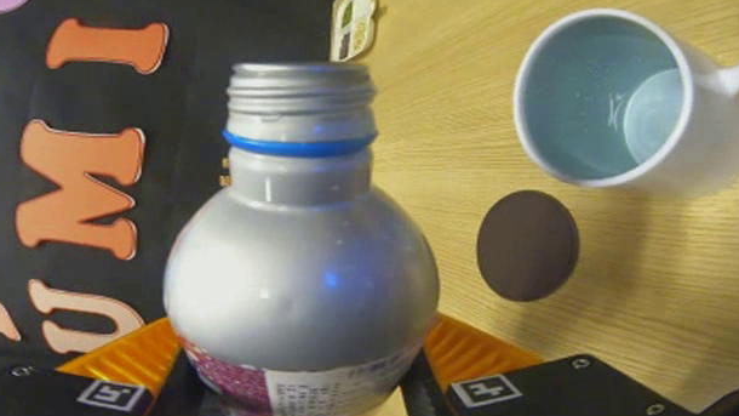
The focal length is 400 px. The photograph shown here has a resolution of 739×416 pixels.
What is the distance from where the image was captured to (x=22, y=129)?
0.489 meters

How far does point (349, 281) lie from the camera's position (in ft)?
0.272

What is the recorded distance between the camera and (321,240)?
84mm

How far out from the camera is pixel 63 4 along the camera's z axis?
0.462 meters

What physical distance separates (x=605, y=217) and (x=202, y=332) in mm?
168

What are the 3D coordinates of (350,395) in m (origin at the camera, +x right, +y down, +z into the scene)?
(-0.002, 0.056, 0.094)

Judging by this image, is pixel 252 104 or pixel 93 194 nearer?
pixel 252 104

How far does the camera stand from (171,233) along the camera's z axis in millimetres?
642

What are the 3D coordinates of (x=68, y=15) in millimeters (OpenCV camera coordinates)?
(-519, -390, 472)

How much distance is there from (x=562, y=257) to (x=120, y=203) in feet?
2.194

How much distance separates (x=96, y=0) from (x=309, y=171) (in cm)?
73.3

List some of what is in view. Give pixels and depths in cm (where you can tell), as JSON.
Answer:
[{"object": "white cup", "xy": [623, 104]}, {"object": "dark round coaster", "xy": [527, 245], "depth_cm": 20.5}, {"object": "silver bottle", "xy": [302, 262], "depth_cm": 8.2}]

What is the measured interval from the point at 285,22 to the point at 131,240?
1.755ft

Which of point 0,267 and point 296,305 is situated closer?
point 296,305

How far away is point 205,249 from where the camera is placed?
0.083 metres

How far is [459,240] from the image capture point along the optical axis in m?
0.263

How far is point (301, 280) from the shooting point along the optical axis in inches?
3.18

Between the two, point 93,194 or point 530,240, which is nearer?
point 530,240
